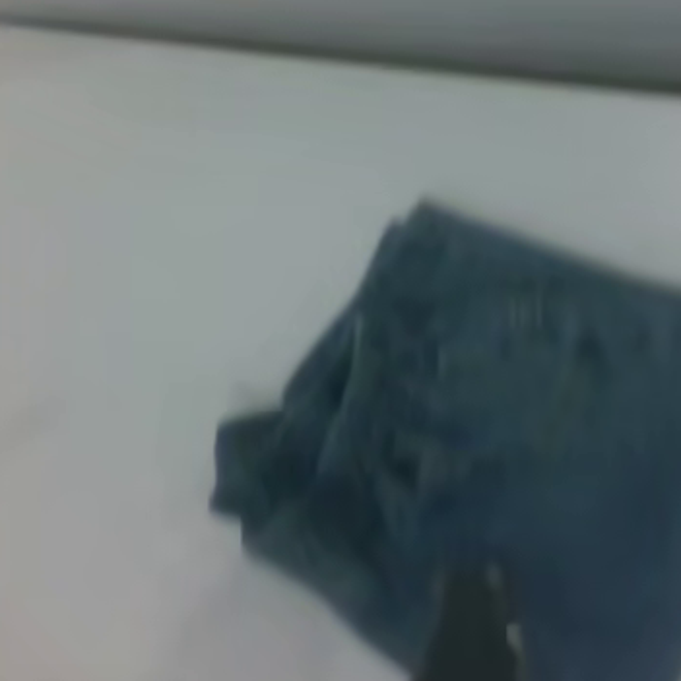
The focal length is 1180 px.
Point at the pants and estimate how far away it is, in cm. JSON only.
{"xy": [536, 453], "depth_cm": 60.6}
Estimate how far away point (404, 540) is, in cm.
62.0
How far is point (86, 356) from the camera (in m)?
0.780
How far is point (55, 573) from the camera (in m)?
0.733
